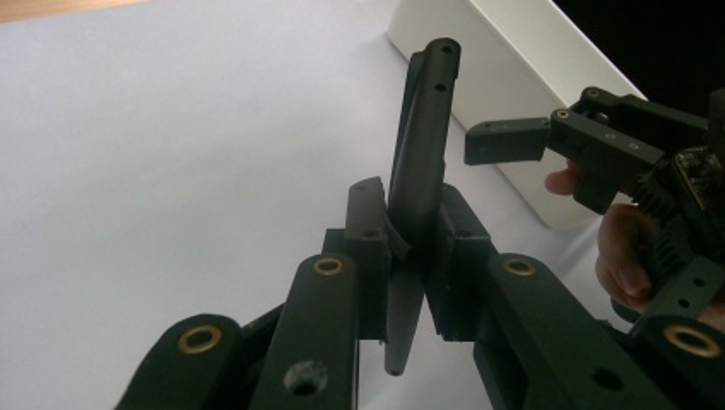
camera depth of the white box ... 27.8 centimeters
